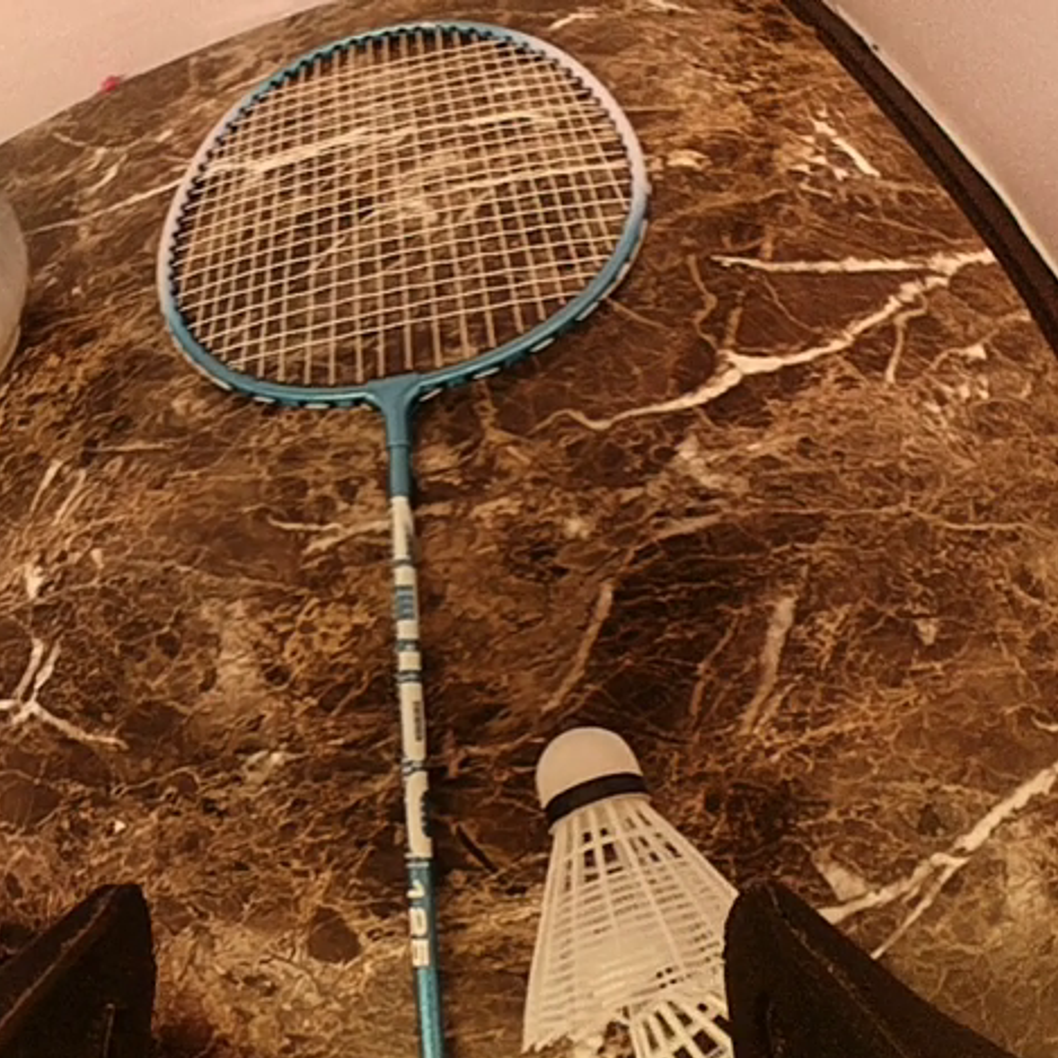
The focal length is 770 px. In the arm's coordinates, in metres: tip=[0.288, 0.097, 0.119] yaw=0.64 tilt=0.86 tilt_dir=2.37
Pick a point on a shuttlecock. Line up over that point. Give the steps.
Shuttlecock: at (635, 903)
Going straight down, the gripper lands at: (517, 892)
Gap right in the image ≈ 0.030 m
Gap up in the image ≈ -0.001 m
Image right, in the arm's axes = (cos(yaw), sin(yaw)) = (cos(0.64), sin(0.64)) = (0.802, 0.597)
Image up, in the arm's axes = (-sin(yaw), cos(yaw)) = (-0.597, 0.802)
Move = gap right × image right + gap up × image up = 0.030 × (0.802, 0.597) + (-0.001) × (-0.597, 0.802) = (0.025, 0.017) m
Goal = tip + move = (0.288, 0.097) + (0.025, 0.017) = (0.313, 0.114) m
Length of the move = √(0.025² + 0.017²) = 0.030 m
Lined up before moving (within 0.02 m)? 0.030 ≥ 0.02, so no
